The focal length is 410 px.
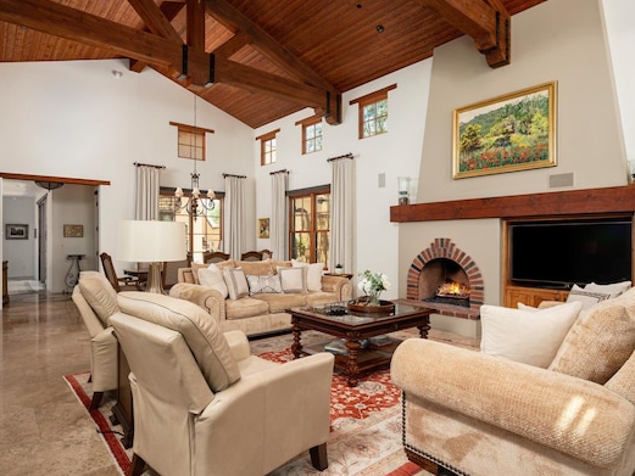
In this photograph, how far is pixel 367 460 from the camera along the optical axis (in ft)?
7.04

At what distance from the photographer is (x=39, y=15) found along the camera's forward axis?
4.40 meters

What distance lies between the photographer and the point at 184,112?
8.48 m

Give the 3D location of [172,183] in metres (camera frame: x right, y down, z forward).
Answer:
(-2.99, -1.13, 8.22)

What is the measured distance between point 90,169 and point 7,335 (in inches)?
139

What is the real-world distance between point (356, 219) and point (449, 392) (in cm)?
534

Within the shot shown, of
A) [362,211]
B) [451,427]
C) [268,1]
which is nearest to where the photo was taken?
[451,427]

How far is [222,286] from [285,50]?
427 centimetres

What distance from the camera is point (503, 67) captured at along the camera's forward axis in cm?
518

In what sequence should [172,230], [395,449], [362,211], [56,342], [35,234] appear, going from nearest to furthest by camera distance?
[395,449] < [172,230] < [56,342] < [362,211] < [35,234]

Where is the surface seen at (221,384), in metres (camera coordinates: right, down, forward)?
(-0.38, 0.58, 1.59)

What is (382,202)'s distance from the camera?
6.64 metres

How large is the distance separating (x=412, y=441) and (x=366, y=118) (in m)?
5.87

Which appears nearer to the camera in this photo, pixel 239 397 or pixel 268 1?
pixel 239 397

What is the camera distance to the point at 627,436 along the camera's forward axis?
4.51ft

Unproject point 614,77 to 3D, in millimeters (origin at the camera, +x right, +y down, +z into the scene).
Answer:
(3110, -1685, 4428)

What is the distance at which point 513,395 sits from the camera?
1.60 metres

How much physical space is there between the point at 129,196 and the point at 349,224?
4.27 metres

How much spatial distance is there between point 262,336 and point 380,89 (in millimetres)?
4397

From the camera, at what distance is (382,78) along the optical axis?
6.69 metres

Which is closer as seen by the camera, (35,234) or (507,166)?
(507,166)

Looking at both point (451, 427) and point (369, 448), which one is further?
point (369, 448)

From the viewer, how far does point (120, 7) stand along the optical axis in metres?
5.98
